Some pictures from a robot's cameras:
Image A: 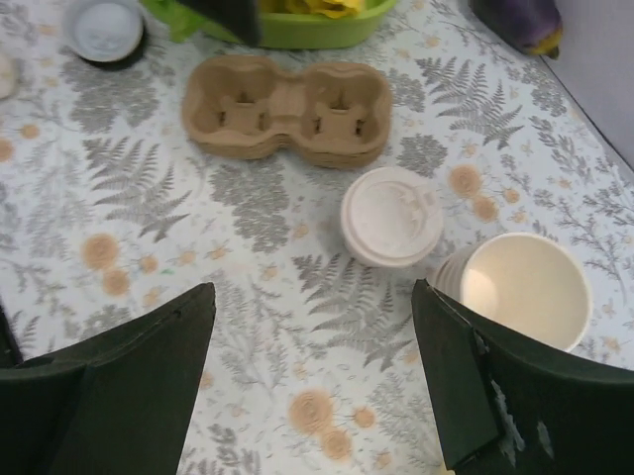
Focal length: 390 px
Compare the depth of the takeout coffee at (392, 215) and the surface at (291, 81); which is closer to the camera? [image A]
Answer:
The takeout coffee at (392, 215)
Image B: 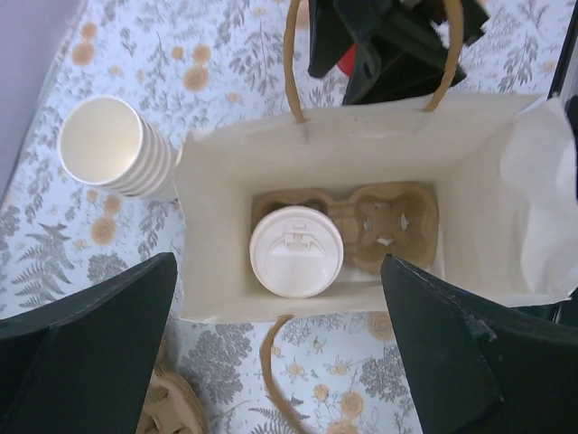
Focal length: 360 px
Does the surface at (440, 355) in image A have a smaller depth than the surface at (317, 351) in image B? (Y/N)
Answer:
Y
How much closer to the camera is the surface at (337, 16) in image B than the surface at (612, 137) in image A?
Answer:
0.274 m
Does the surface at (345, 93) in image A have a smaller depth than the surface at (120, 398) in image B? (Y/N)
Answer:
N
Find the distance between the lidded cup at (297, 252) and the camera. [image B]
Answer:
0.333 m
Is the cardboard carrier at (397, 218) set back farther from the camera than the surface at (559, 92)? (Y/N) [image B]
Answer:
N
